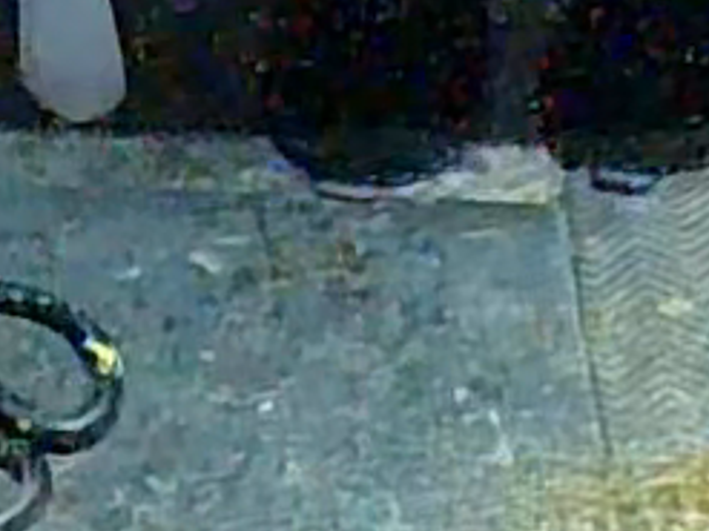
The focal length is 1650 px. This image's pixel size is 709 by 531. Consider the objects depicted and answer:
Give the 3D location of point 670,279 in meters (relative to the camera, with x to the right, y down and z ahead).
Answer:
(0.109, 0.005, 0.574)

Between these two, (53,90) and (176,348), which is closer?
(176,348)

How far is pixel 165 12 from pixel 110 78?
3.3 centimetres

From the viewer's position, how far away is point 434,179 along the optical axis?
0.619m

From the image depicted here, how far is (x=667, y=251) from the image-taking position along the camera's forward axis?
0.584 metres

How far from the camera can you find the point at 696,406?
1.766ft

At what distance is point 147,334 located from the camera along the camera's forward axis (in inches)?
21.86

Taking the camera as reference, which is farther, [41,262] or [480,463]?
[41,262]

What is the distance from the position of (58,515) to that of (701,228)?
0.246 meters

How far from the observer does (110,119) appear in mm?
631

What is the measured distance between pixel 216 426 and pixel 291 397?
2.7 centimetres

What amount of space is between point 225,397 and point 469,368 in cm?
8.2

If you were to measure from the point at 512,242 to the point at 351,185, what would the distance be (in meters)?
0.067

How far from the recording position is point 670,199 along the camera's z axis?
1.971 feet

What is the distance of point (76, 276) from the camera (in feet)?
1.887

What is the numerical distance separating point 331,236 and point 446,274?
0.144ft

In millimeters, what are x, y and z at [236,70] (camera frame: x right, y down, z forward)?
(-45, -75, 633)

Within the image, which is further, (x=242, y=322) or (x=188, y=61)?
(x=188, y=61)

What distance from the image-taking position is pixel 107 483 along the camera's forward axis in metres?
0.520

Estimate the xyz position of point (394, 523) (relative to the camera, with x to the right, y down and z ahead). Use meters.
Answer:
(0.012, 0.080, 0.512)

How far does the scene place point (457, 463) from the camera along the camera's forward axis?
52.7 cm
